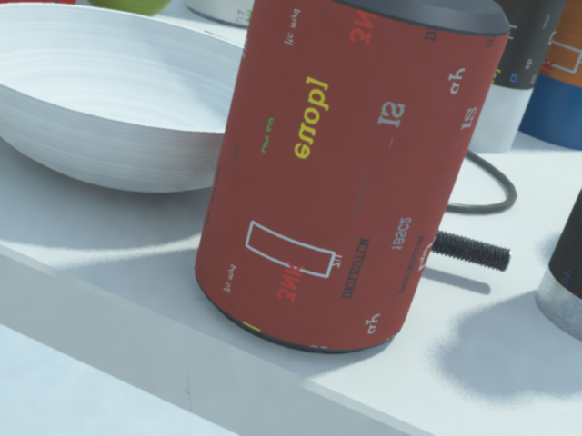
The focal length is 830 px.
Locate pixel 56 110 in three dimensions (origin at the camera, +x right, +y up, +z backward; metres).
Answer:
(-0.076, 0.035, -0.271)

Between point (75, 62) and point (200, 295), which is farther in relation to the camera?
point (75, 62)

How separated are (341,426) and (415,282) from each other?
0.05 metres

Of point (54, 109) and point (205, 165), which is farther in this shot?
point (205, 165)

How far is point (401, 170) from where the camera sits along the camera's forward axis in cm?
22.8

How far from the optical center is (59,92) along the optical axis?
37.5 cm

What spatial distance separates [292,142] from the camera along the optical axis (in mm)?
227

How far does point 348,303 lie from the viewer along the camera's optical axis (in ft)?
0.81

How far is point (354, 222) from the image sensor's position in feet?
0.76

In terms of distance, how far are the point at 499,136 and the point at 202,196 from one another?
218 millimetres

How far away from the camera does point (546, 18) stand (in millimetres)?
454

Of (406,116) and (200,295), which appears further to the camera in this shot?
(200,295)

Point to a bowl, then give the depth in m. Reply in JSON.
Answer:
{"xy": [117, 84], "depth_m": 0.392}

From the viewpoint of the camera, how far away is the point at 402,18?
0.21 m

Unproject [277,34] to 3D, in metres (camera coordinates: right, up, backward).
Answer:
(-0.004, 0.049, -0.224)

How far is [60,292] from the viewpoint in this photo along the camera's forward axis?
0.865ft

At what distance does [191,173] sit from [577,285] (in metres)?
0.15

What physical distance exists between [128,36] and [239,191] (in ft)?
0.60
